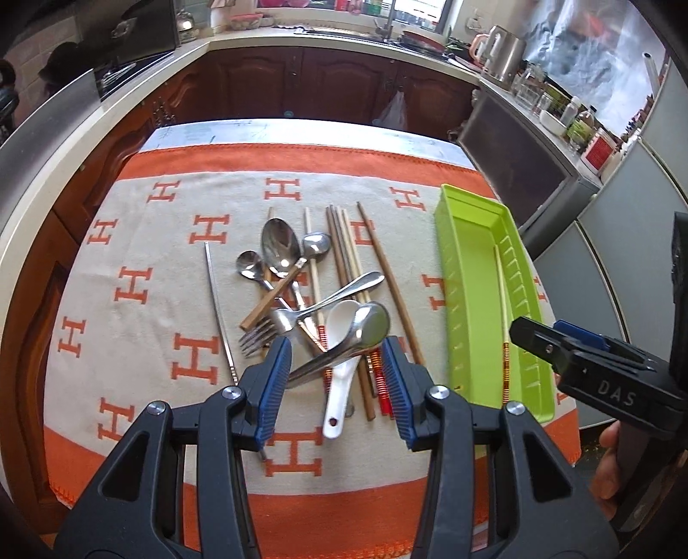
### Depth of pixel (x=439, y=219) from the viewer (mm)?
324mm

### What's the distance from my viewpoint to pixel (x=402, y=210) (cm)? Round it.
34cm

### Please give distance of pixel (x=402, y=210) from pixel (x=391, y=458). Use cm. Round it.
29cm

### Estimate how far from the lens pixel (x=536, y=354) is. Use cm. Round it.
12cm

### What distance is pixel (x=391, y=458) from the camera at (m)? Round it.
0.18m

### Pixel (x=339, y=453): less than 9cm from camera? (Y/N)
N

